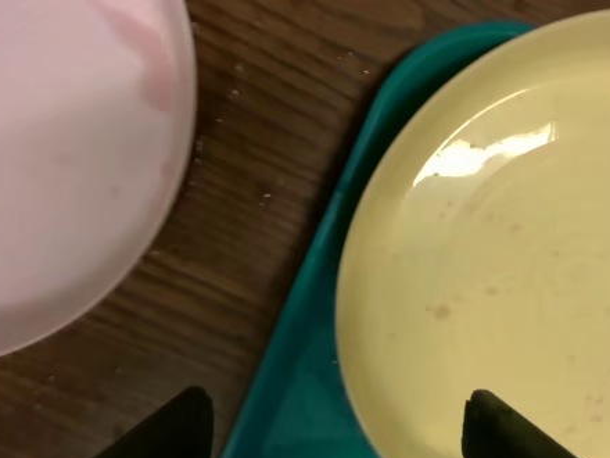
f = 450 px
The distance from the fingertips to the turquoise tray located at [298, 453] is 9.4 cm.
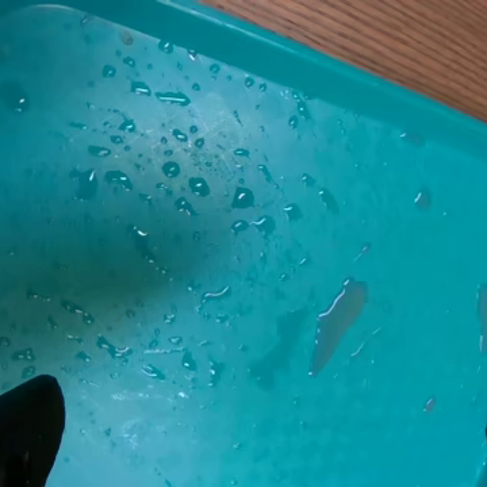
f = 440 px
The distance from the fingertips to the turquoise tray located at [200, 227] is 12.2 cm.
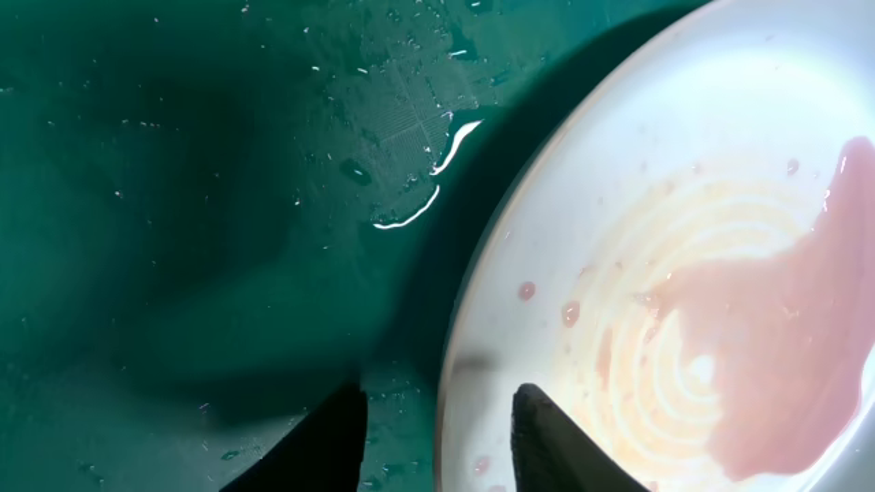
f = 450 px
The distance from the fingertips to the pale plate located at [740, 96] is 10.7 cm.
